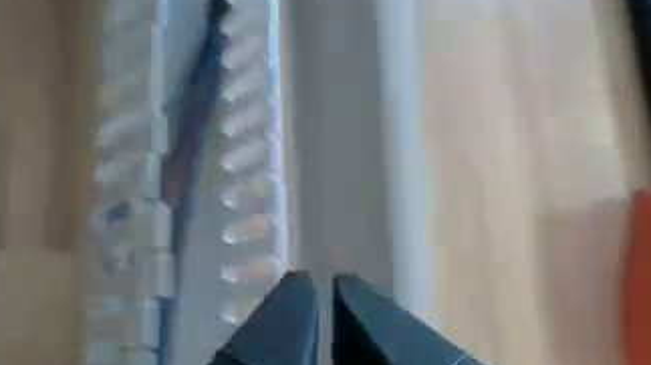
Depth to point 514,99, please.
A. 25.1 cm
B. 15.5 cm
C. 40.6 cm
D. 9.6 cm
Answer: C.
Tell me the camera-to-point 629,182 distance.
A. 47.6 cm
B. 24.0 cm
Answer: A.
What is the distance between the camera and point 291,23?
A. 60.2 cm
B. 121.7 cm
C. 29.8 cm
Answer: C.
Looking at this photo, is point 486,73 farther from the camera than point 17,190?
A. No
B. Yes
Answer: B.
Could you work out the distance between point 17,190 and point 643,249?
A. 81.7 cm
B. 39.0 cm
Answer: B.
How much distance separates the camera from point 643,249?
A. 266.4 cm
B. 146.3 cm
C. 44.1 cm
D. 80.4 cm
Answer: C.
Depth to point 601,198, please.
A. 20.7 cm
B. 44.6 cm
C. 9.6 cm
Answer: B.
